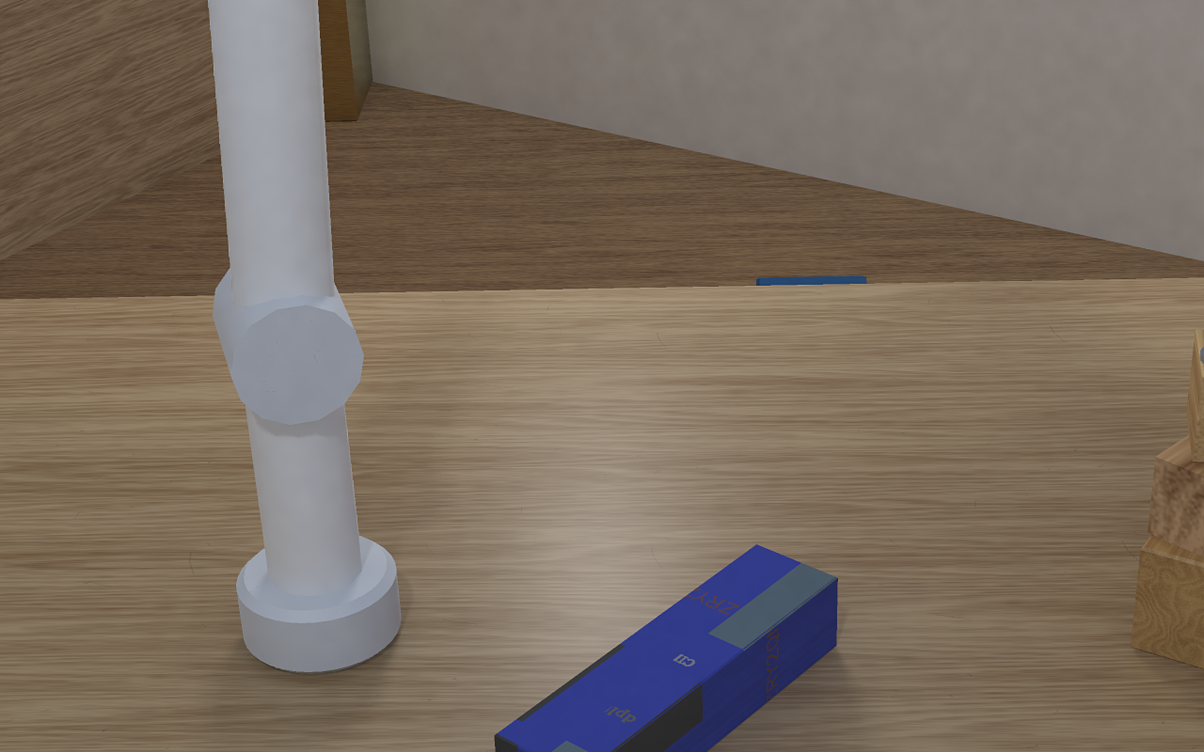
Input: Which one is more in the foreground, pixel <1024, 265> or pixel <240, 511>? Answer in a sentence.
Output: That's pixel <240, 511>.
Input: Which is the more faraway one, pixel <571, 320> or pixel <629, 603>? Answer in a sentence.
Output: That's pixel <571, 320>.
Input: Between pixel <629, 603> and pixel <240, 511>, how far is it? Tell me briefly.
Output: About 0.22 m apart.
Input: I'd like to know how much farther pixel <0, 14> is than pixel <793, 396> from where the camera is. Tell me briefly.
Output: Just about 2.31 m.
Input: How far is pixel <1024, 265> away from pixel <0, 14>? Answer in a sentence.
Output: The distance is about 1.75 m.
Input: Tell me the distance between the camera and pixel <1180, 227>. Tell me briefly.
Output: Estimated at 3.42 m.
